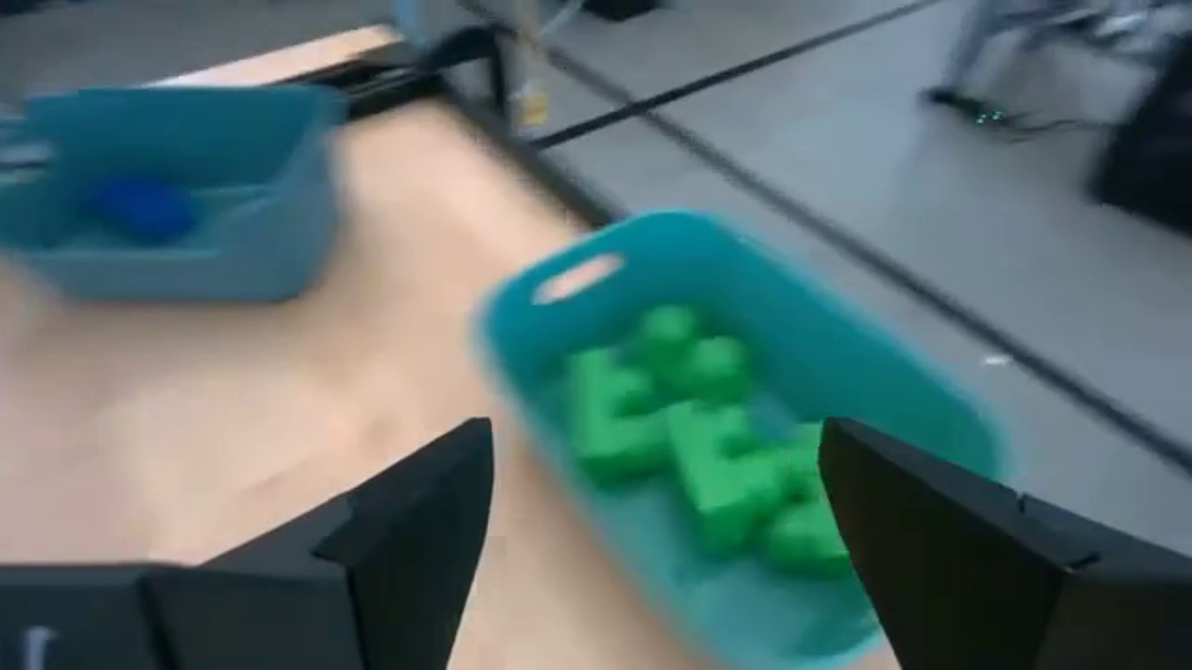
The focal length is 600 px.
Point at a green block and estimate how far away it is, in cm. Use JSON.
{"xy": [619, 434], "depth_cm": 27.4}
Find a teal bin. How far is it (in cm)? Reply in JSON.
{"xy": [230, 142], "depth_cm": 42.1}
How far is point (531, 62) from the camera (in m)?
2.365
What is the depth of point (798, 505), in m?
0.258
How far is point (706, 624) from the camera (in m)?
0.249
